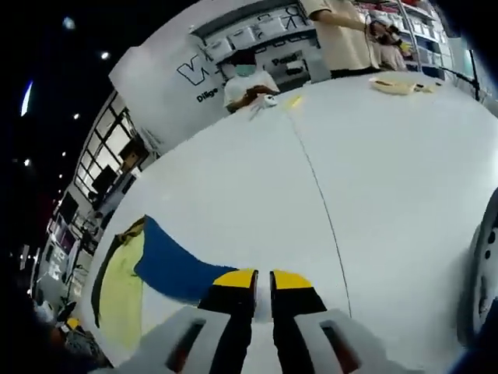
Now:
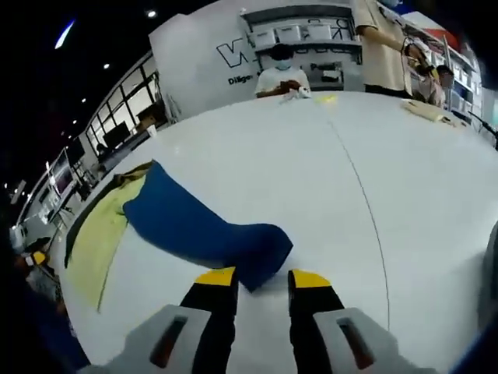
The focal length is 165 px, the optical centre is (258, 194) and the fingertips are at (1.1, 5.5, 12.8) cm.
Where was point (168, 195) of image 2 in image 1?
[167, 250]
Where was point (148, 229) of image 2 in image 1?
[160, 283]
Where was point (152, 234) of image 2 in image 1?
[165, 287]
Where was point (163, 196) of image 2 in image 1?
[163, 252]
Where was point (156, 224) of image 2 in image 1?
[165, 277]
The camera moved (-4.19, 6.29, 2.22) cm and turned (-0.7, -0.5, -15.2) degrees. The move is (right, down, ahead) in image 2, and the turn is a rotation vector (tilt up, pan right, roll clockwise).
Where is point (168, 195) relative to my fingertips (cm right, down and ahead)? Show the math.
In image 1: (167, 250)
Lens distortion: too large to triangulate
Estimated depth ≈ 25.9 cm
Right of the camera ≈ -16.0 cm
Down from the camera ≈ 0.2 cm
Offset = (right, down, depth) - fingertips = (-16.0, 0.2, 25.9) - (1.1, 5.5, 12.8) = (-17.1, -5.3, 13.1) cm
If I closed now, would that point be between the fingertips? no
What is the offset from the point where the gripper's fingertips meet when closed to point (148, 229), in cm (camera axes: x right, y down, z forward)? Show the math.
In image 1: (160, 283)
Lens distortion: too large to triangulate
Estimated depth ≈ 20.3 cm
Right of the camera ≈ -16.7 cm
Down from the camera ≈ 5.2 cm
Offset = (right, down, depth) - fingertips = (-16.7, 5.2, 20.3) - (1.1, 5.5, 12.8) = (-17.8, -0.3, 7.5) cm
If I closed now, would that point be between the fingertips? no
